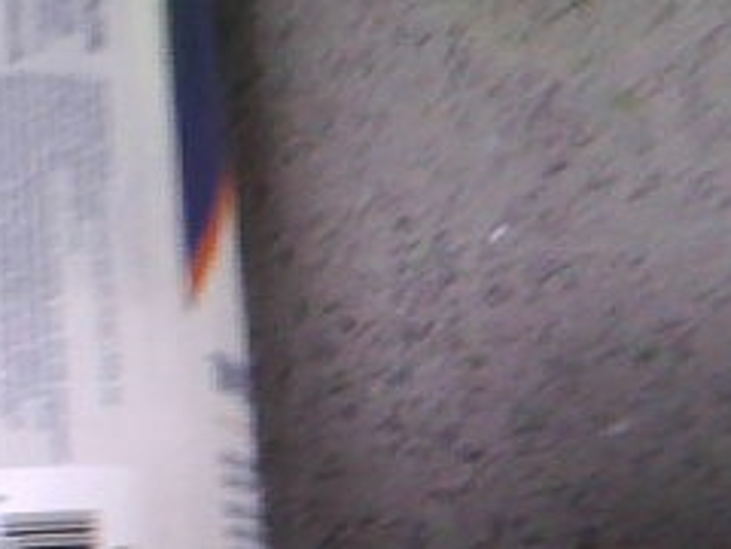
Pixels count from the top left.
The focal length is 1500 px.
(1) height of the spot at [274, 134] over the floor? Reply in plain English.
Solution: Its height is 0.0 inches.
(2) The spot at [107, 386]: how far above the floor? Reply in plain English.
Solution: It's 2.6 inches up.
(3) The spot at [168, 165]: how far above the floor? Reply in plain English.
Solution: Its height is 2.3 inches.
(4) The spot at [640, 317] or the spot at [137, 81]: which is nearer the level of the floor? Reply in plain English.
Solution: The spot at [640, 317] is lower.
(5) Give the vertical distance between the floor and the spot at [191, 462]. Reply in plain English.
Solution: Its height is 2.2 inches.
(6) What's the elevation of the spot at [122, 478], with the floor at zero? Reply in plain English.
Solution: Its height is 2.5 inches.
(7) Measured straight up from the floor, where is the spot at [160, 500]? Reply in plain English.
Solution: It's 2.4 inches up.
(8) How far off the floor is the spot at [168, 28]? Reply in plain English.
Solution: Its height is 2.2 inches.
